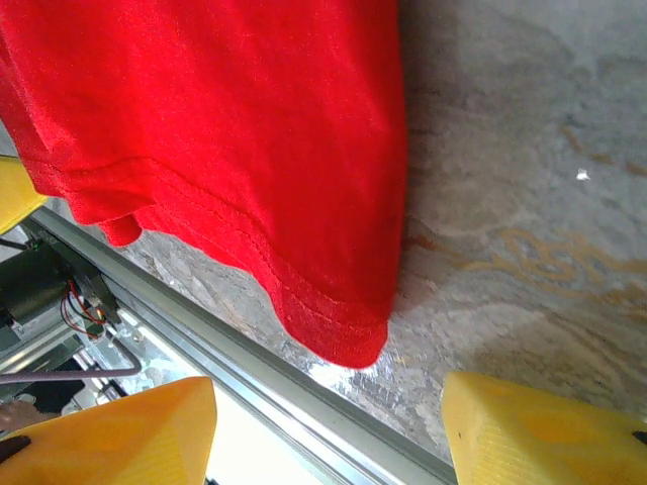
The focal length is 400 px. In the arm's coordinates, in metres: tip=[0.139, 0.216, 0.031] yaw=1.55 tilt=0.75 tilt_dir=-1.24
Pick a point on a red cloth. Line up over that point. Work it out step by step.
Red cloth: pixel (235, 126)
Spot straight below the gripper: (353, 366)
Offset right in the image ~ -0.037 m
Offset up in the image ~ 0.052 m
Image right, in the arm's axes = (cos(yaw), sin(yaw)) = (cos(1.55), sin(1.55)) = (0.021, 1.000)
Image up, in the arm's axes = (-sin(yaw), cos(yaw)) = (-1.000, 0.021)
Move = offset right * image right + offset up * image up = -0.037 * (0.021, 1.000) + 0.052 * (-1.000, 0.021) = (-0.053, -0.036) m
Goal = tip + move = (0.139, 0.216) + (-0.053, -0.036) = (0.086, 0.180) m
Length of the move = sqrt((-0.053)**2 + (-0.036)**2) = 0.064 m
Lined up already (within 0.02 m)? 0.064 >= 0.02, so no
